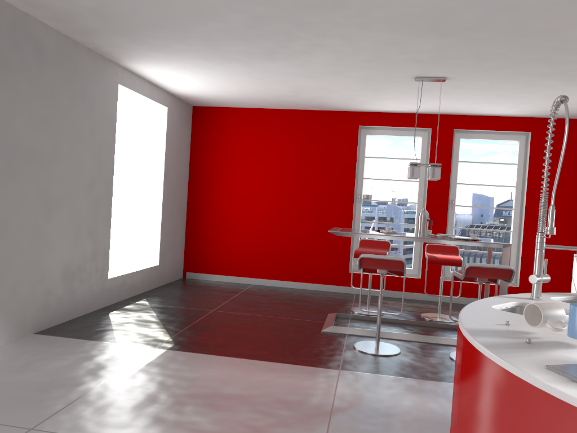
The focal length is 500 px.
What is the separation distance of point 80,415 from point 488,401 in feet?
7.50

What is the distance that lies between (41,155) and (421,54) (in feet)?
11.0

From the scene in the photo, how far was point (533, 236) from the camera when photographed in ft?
22.2

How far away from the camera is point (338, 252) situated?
7195 millimetres

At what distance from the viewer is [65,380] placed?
128 inches

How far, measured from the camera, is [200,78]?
18.8ft

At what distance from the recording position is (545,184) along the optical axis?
2.31 meters

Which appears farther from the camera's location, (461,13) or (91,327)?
(91,327)

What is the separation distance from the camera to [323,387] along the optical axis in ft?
11.3

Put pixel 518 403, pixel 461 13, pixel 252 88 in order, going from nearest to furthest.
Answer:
pixel 518 403 < pixel 461 13 < pixel 252 88

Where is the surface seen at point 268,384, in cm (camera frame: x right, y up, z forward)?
(-14, -115, 343)

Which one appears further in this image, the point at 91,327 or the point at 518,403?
the point at 91,327

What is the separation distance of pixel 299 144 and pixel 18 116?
160 inches

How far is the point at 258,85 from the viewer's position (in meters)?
5.88

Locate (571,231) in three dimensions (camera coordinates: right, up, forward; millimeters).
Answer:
(3783, -199, 6676)

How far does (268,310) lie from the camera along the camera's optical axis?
5731 mm

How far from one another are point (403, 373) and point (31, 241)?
319 centimetres

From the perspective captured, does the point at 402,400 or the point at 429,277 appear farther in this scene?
the point at 429,277

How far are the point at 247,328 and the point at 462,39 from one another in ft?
10.4

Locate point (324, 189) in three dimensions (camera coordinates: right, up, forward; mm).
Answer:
(516, 394, 7213)

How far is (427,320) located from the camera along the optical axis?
5734mm

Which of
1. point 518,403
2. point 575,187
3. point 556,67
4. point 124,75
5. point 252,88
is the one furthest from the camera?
point 575,187

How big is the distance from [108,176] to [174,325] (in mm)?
1746
